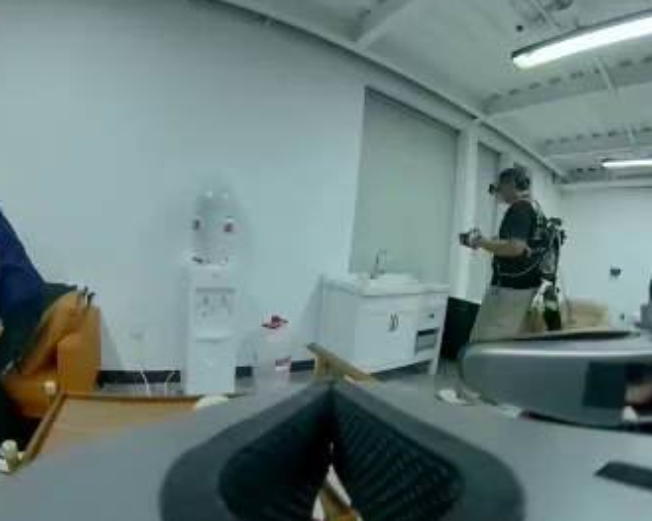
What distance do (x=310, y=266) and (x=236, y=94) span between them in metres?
1.340

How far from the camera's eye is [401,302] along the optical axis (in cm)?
211.4

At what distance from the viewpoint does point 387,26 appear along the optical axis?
1798 mm

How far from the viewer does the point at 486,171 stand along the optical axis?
3572 mm

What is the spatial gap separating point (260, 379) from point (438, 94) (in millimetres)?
3135

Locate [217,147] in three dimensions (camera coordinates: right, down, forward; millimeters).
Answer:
(-715, -732, 1801)

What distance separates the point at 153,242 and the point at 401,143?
2296 mm

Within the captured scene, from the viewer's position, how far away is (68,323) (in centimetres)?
110.7

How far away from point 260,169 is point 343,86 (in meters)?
1.033

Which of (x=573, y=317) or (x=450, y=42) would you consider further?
(x=573, y=317)

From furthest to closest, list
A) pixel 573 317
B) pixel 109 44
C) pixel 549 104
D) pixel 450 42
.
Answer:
pixel 573 317, pixel 549 104, pixel 450 42, pixel 109 44

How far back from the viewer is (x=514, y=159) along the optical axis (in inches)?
144.05

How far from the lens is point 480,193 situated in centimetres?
351.6

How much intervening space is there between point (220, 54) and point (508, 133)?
135.42 inches

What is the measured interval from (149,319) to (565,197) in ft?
20.791

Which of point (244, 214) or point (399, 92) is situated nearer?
point (244, 214)

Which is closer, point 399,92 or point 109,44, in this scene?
point 109,44

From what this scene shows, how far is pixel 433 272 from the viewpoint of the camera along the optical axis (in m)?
3.081

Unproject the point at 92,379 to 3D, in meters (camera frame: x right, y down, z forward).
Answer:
(-1.230, 0.654, 1.310)

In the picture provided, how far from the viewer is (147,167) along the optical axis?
160.9 cm

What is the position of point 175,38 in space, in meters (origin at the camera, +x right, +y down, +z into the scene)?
(-1.013, -1.463, 1.556)

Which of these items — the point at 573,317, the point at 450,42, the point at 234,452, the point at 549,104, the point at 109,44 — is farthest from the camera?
the point at 573,317

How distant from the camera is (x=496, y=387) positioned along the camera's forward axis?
121 mm
